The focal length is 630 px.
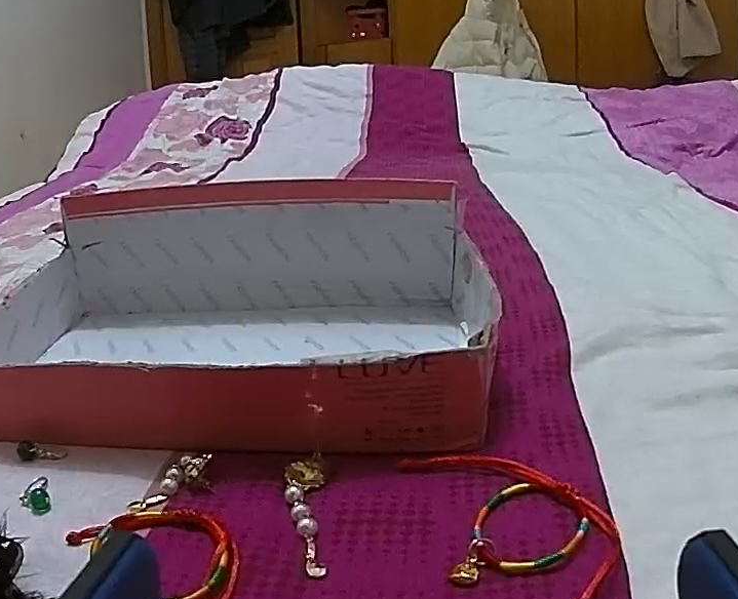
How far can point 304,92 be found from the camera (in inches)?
50.68

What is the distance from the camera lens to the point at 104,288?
0.42 m

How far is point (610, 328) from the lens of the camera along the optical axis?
34.7 centimetres

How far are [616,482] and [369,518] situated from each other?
99 millimetres

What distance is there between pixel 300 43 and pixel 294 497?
3.16 metres

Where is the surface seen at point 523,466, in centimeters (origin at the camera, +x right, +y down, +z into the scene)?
(6.1, 6.6, 23.8)

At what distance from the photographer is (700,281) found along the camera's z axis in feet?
1.38

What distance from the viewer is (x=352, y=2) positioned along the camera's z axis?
9.537 ft

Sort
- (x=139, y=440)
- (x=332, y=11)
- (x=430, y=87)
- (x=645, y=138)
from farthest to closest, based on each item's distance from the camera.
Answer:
(x=332, y=11), (x=430, y=87), (x=645, y=138), (x=139, y=440)

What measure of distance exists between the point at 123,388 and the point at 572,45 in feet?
8.73

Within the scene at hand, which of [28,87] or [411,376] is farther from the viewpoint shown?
[28,87]

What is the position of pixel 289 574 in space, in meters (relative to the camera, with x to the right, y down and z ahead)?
(-0.028, 0.094, 0.201)

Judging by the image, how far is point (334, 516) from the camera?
0.754ft

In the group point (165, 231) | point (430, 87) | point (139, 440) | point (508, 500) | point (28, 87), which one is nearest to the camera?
point (508, 500)

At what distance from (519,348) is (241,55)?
10.374 ft

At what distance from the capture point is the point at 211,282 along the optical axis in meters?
0.42

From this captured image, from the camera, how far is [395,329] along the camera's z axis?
0.38m

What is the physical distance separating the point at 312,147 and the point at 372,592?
38.09 inches

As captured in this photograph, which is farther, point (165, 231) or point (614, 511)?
point (165, 231)

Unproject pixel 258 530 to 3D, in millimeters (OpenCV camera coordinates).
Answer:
(-43, 86, 223)

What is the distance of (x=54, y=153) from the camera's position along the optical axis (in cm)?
241.2

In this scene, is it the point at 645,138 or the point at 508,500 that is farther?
the point at 645,138

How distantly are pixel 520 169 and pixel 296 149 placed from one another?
40.8 centimetres
